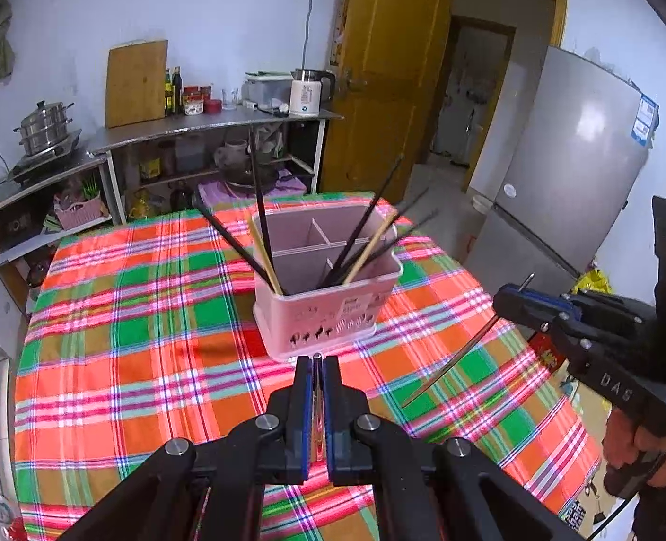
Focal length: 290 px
Q: Check: the spot at [471, 221] nearer than 1 metre to camera? (Y/N)
A: N
Q: From where this photo was taken, how far away is the spot at [200, 148], in m? A rough figure will do. Answer in a sentence.
A: Seen from the camera, the spot at [200, 148] lies at a depth of 1.3 metres.
Q: The spot at [140, 162] — depth, in m? A rough figure will do. Answer in a sentence.
A: The estimated depth of the spot at [140, 162] from the camera is 1.2 metres.
Q: In the actual world, the spot at [205, 85] is how far from the spot at [289, 96], in m? A rough figure will do. Answer in a sentence.
A: distance from the spot at [205, 85] to the spot at [289, 96] is roughly 0.5 metres
Q: Where along the depth axis is the spot at [245, 122], counting from the camera, in m? A rough figure will do. Answer in a sentence.
A: The spot at [245, 122] lies at roughly 1.1 metres from the camera.
Q: Quick check: how far is the spot at [471, 221] from the spot at [140, 162], in m? A rough figure will do. Answer in a sentence.
A: The segment joining the spot at [471, 221] and the spot at [140, 162] has a length of 2.5 metres.
Q: Can you measure the spot at [245, 122] to the spot at [200, 148], in m? A rough figure will do. Reply in plain English.
A: Straight-line distance, the spot at [245, 122] to the spot at [200, 148]: 0.4 metres.
